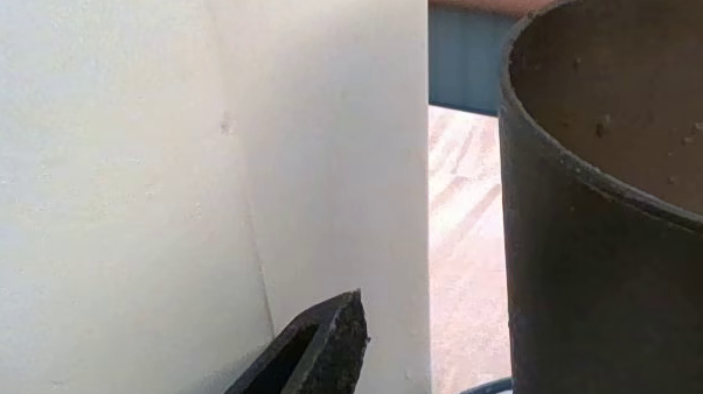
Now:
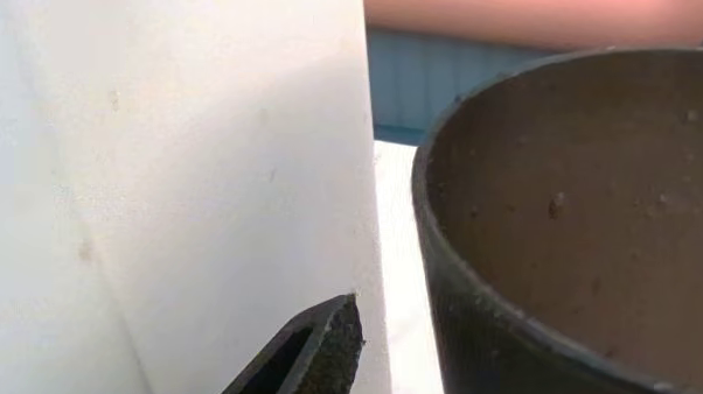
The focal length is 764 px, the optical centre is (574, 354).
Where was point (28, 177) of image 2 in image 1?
[187, 53]
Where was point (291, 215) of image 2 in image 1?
[363, 127]
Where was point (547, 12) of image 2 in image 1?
out of view
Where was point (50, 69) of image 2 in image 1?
out of view
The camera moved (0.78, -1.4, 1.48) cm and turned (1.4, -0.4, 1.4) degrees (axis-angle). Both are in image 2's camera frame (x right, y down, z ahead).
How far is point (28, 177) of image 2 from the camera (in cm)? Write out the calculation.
Match in image 1: (187, 53)
Lens distortion: small
Without the rotation = (187, 53) rotated by (-1.4, 0.4, -1.4) degrees = (190, 85)
Disparity in x = 190 − 28 = 162 px
Pixels from centre = 190 − 574 = -384 px
Depth = (focal length × move right − pixels from centre × move ahead) ÷ disparity = (764 × 0.78 − (-384) × 1.48) ÷ 162 = (595.92 − (-568.32)) ÷ 162 = 1164.24 ÷ 162 = 7.2 cm
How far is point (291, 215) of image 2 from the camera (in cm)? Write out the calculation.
Match in image 1: (363, 127)
Lens distortion: small
Without the rotation = (363, 127) rotated by (-1.4, 0.4, -1.4) degrees = (365, 153)
Disparity in x = 365 − 291 = 74 px
Pixels from centre = 365 − 574 = -209 px
Depth = (focal length × move right − pixels from centre × move ahead) ÷ disparity = (764 × 0.78 − (-209) × 1.48) ÷ 74 = (595.92 − (-309.32)) ÷ 74 = 905.24 ÷ 74 = 12.2 cm
